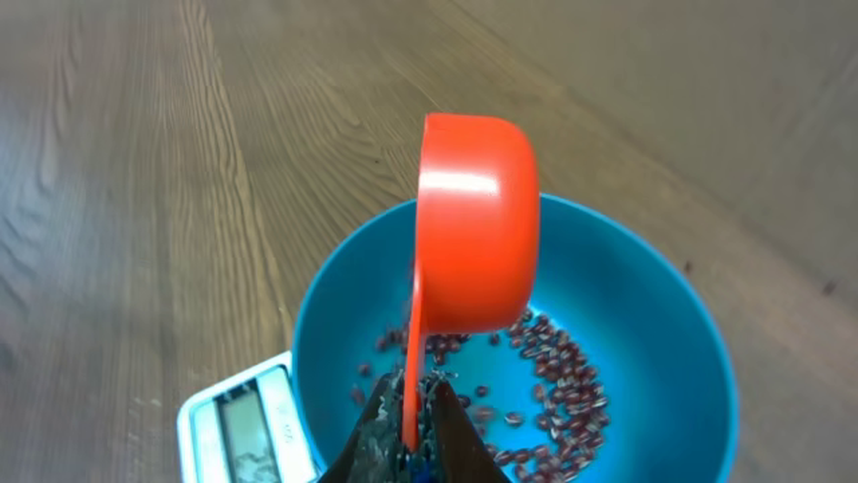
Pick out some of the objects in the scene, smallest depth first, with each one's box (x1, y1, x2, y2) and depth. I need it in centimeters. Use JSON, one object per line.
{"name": "blue bowl", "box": [292, 195, 739, 483], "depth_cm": 18.9}
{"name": "coffee bean", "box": [475, 407, 495, 423], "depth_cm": 21.0}
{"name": "white digital scale", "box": [177, 352, 320, 483], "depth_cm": 22.7}

